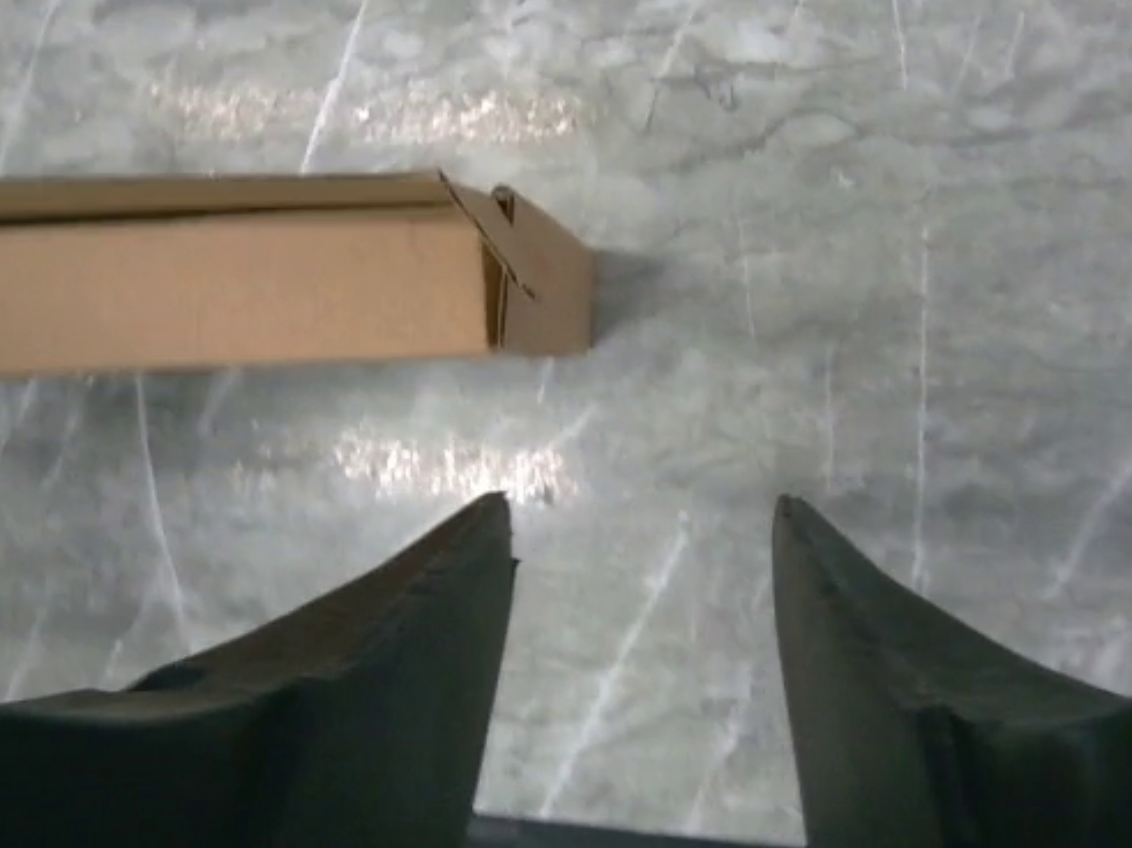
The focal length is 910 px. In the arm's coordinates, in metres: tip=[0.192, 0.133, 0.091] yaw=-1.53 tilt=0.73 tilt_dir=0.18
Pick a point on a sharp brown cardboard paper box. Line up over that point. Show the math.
Sharp brown cardboard paper box: pixel (47, 275)
Where the gripper would land: (694, 431)
Gap right in the picture ≈ -0.096 m
Gap up in the picture ≈ 0.040 m
Picture right, in the arm's axes = (cos(yaw), sin(yaw)) = (cos(-1.53), sin(-1.53)) = (0.041, -0.999)
Picture up, in the arm's axes = (-sin(yaw), cos(yaw)) = (0.999, 0.041)
Move = gap right × picture right + gap up × picture up = -0.096 × (0.041, -0.999) + 0.040 × (0.999, 0.041) = (0.036, 0.098) m
Goal = tip + move = (0.192, 0.133) + (0.036, 0.098) = (0.228, 0.231) m
Distance to move = √(0.036² + 0.098²) = 0.104 m
Lined up to begin with (within 0.02 m)? 0.104 ≥ 0.02, so no
